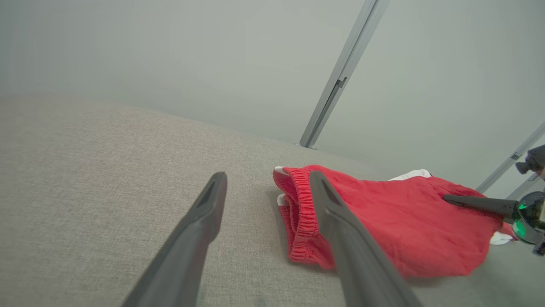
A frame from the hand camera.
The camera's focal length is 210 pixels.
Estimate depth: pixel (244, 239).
about 20.3 centimeters

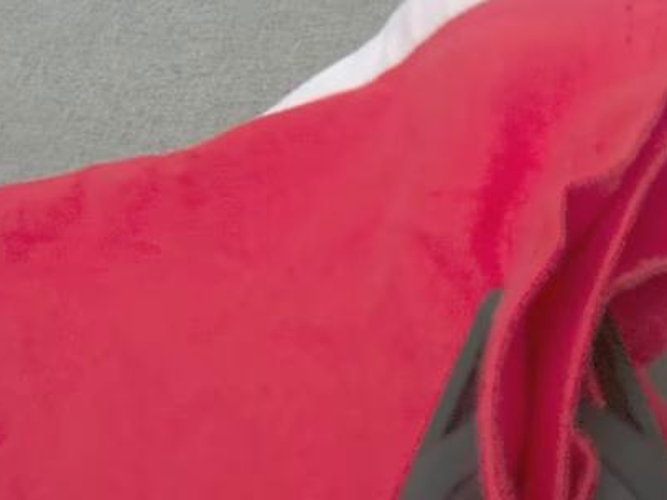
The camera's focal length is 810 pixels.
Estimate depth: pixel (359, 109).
about 18.8 centimeters

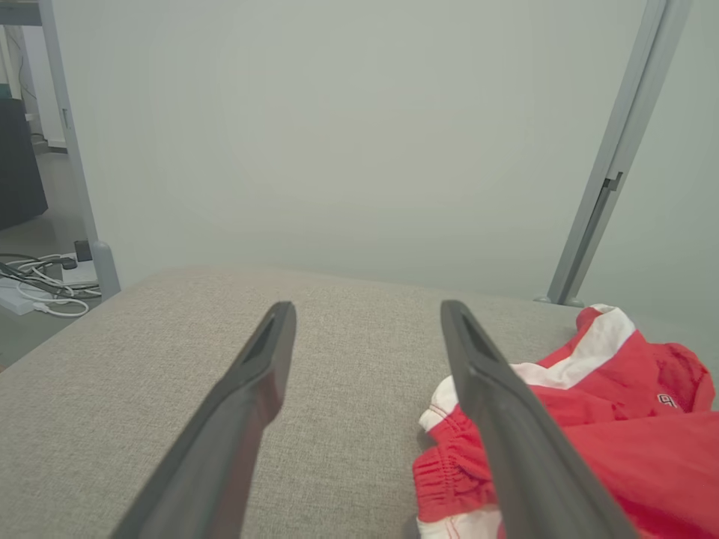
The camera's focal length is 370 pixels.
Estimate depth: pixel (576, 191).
about 66.6 centimeters

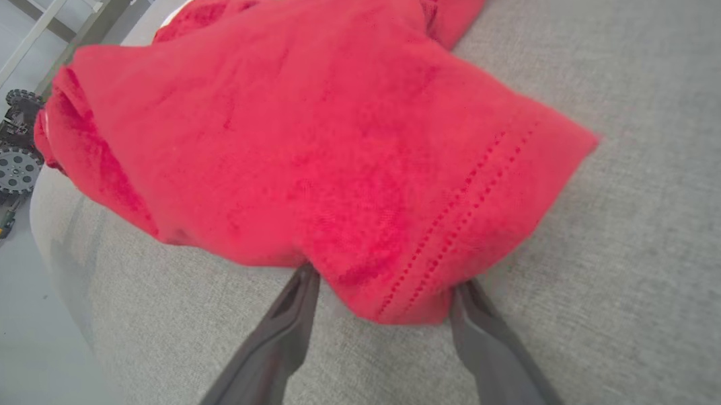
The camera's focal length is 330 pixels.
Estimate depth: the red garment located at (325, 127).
about 10.6 centimeters

